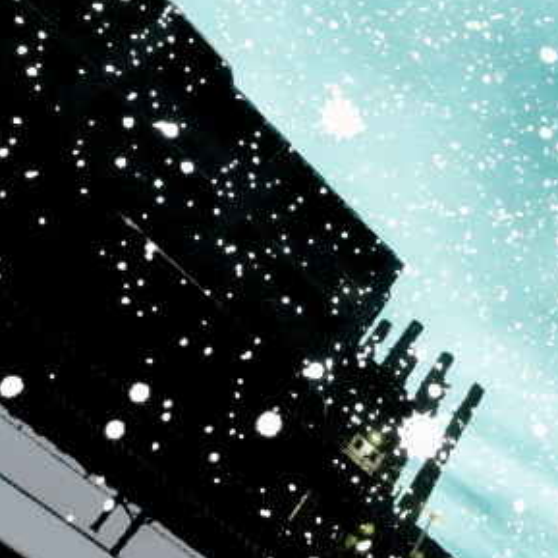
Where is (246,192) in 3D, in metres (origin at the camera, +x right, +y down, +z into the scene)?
(-1.25, -4.24, 29.28)

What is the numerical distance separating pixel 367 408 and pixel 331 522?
38.7ft

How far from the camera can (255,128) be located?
29735 millimetres

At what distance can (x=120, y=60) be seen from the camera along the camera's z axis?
27.4 m

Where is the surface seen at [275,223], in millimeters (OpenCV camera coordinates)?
(93, -2881, 30117)

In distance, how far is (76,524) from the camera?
14226 mm

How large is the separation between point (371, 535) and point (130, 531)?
31378 millimetres

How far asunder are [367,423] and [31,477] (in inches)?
1481

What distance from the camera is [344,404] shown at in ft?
161

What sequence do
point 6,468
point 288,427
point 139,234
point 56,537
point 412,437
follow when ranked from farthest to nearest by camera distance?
point 139,234 > point 288,427 > point 6,468 > point 56,537 > point 412,437

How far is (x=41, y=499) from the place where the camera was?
14068 millimetres

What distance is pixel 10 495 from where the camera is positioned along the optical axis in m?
9.90

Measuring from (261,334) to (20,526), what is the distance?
827 inches

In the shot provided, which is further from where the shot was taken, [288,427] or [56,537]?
[288,427]

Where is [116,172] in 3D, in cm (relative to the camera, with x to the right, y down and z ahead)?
(-649, -472, 2751)

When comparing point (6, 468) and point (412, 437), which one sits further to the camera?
point (6, 468)

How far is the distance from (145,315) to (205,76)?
1232cm

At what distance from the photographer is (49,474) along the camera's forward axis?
15769 millimetres

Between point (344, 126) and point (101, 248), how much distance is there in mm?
26051

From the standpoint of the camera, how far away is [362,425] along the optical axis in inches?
1944

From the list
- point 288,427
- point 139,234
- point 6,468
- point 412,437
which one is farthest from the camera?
point 139,234

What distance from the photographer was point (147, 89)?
1107 inches

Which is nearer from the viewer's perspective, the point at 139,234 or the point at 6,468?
the point at 6,468
